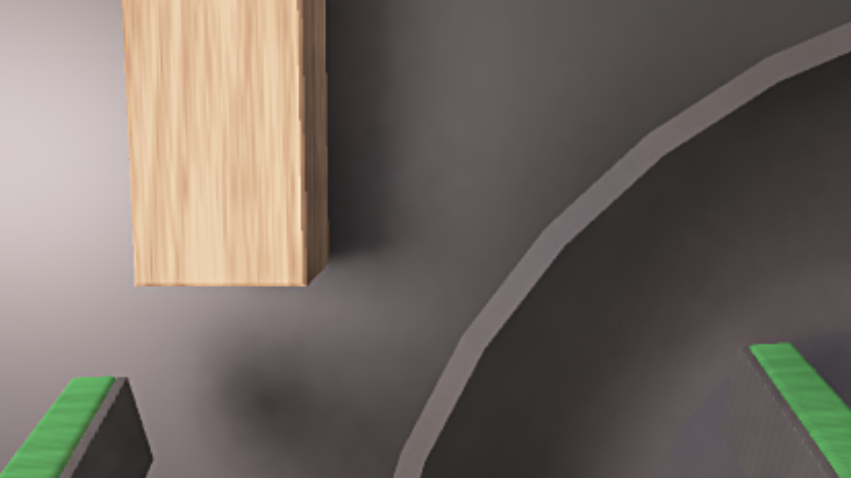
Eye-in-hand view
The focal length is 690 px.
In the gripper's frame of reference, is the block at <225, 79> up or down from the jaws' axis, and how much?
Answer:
Up by 1.8 inches
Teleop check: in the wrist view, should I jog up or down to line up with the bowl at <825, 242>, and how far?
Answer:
Up by 0.6 inches
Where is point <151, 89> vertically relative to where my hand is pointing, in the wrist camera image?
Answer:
Up by 1.8 inches
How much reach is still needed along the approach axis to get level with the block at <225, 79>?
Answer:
Roughly 0.6 inches
